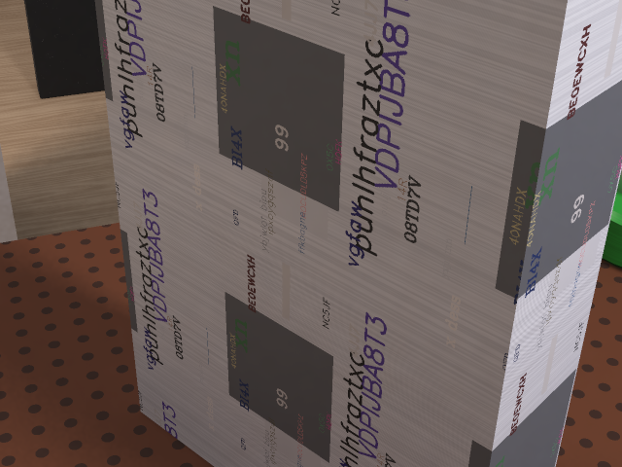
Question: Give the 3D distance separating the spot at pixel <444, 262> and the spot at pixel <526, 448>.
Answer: approx. 0.088 meters

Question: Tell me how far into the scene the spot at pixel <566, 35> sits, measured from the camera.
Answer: approx. 0.236 meters

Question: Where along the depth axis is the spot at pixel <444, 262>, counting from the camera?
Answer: approx. 0.293 meters

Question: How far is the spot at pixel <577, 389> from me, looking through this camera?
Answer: approx. 0.495 meters

